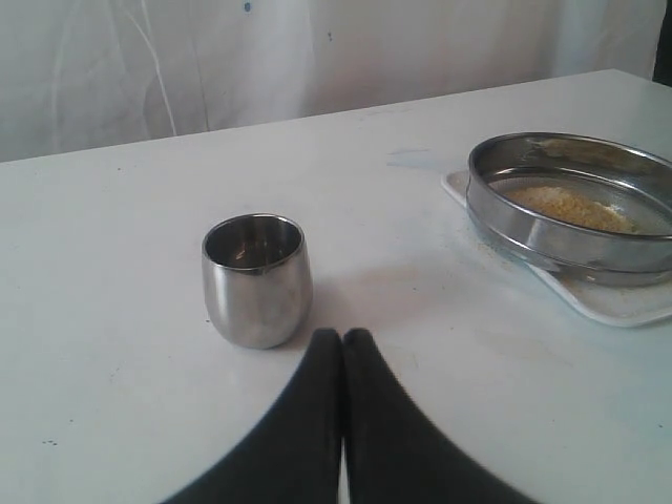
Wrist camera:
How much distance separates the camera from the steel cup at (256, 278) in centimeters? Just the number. 31.3
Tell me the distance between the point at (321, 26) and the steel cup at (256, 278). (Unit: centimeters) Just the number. 54.0
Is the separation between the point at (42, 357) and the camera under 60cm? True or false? True.
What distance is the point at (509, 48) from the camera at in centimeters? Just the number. 88.0
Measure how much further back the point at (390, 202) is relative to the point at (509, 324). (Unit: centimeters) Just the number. 16.3
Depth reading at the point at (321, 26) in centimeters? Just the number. 74.6
